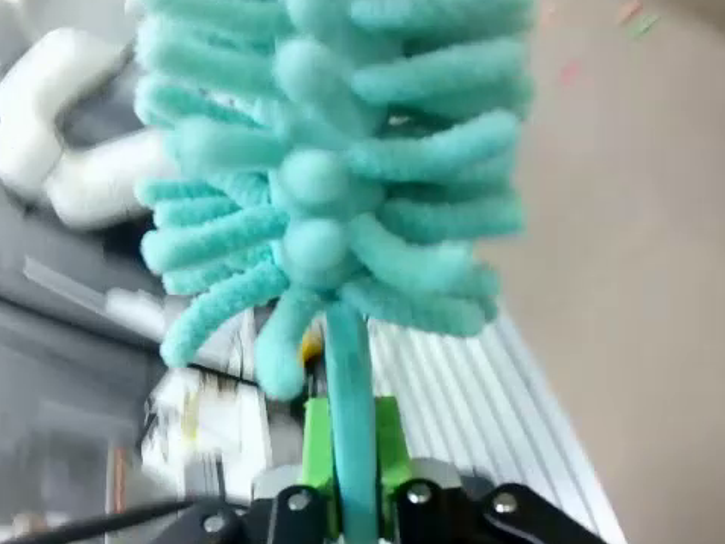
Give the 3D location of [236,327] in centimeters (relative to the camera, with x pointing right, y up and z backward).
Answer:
(-25.9, -11.4, -110.0)

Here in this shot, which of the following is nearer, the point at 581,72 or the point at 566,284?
the point at 566,284

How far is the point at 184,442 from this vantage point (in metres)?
1.085

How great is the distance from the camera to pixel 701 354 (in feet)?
1.220

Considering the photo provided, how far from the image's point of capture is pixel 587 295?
482 mm

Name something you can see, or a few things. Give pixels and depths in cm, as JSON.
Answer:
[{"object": "duster", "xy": [327, 136], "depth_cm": 9.5}]

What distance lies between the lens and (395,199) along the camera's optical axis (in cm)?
10.4

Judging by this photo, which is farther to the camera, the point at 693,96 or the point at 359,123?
the point at 693,96

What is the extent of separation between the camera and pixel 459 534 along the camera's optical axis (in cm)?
10.3

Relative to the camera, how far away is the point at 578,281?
49.6 centimetres

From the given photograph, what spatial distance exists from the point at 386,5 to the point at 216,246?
57mm

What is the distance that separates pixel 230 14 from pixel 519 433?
49.2cm

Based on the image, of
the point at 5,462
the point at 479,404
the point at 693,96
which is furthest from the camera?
the point at 5,462

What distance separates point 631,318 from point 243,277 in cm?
41.8

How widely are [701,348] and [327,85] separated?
405mm

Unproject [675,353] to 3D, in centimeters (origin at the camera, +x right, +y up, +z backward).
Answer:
(25.5, -6.4, -39.2)

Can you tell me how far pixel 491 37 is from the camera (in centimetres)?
9.4

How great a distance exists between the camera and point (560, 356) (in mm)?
481
